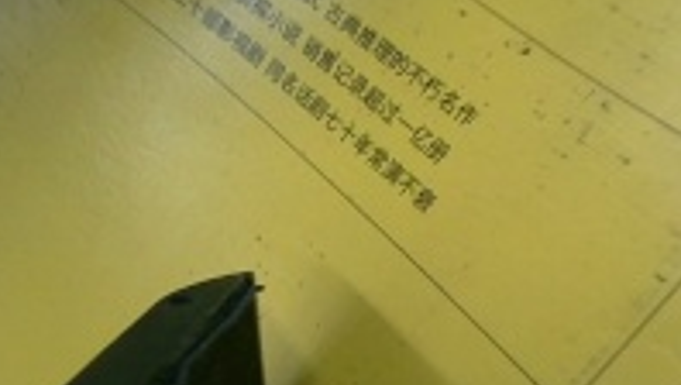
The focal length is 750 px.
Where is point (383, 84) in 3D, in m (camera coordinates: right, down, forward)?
(0.008, -0.017, 0.125)

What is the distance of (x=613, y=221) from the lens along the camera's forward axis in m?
0.094

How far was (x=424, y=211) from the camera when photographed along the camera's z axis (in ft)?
0.371

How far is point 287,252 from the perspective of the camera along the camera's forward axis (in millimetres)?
128

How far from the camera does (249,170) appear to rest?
0.139 m

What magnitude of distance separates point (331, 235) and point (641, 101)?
53 millimetres

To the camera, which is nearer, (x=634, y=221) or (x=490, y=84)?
(x=634, y=221)

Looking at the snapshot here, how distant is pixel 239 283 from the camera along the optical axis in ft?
0.296

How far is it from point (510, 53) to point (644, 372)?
0.170ft

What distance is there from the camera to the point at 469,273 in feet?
0.345

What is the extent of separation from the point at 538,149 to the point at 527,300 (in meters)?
0.022

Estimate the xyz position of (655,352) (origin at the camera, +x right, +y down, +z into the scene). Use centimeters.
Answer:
(3.8, 1.9, 8.4)

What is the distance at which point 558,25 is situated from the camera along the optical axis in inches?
4.26

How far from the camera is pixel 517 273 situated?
3.94 inches

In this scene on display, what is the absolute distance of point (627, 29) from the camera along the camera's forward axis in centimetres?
10.2

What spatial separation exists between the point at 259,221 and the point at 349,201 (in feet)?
0.062

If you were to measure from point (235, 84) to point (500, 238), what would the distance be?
6.5 cm

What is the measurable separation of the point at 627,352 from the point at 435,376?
28mm

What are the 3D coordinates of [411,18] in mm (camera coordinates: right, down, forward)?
(12, -28, 125)
